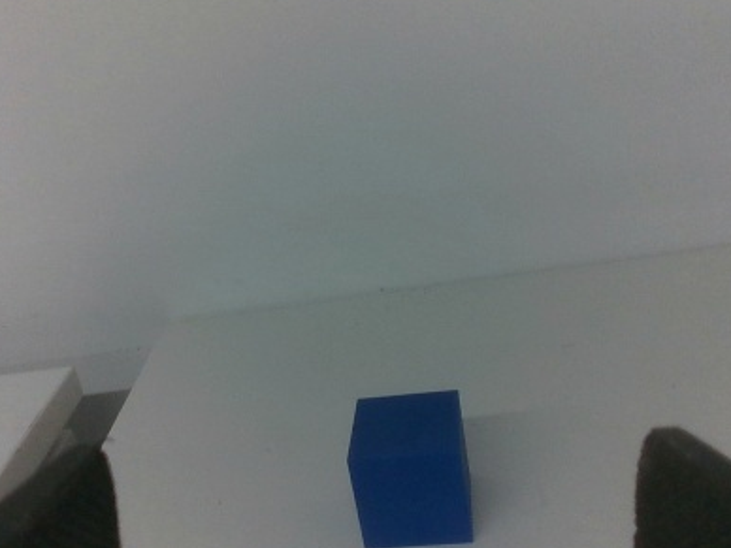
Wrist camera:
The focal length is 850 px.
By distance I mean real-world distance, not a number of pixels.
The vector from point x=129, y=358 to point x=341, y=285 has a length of 0.185 m.
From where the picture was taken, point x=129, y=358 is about 0.682 m away.
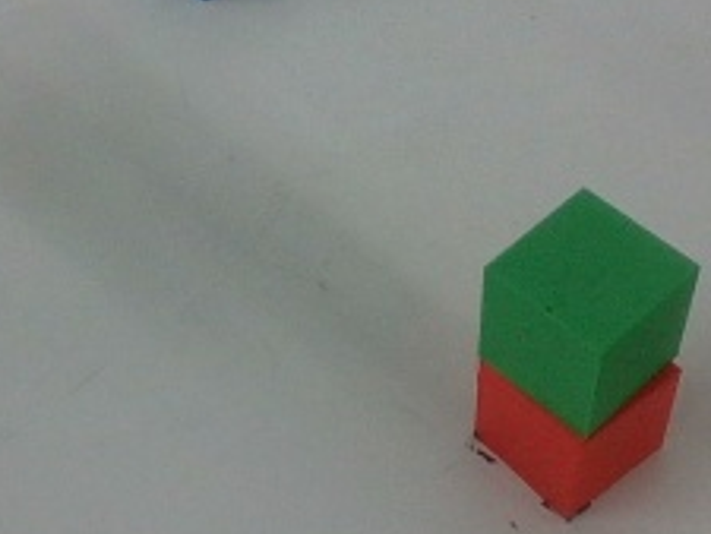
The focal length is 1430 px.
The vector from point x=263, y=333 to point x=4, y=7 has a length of 0.239 m.
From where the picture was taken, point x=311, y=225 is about 0.607 m away.
